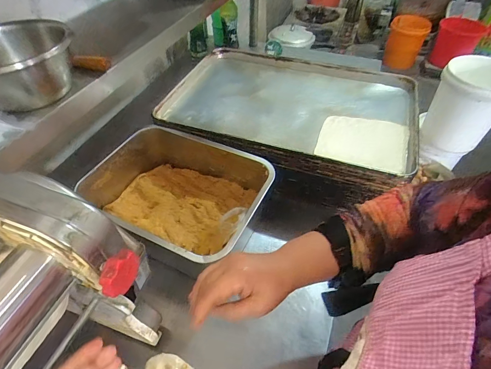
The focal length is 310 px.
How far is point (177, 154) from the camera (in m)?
0.59
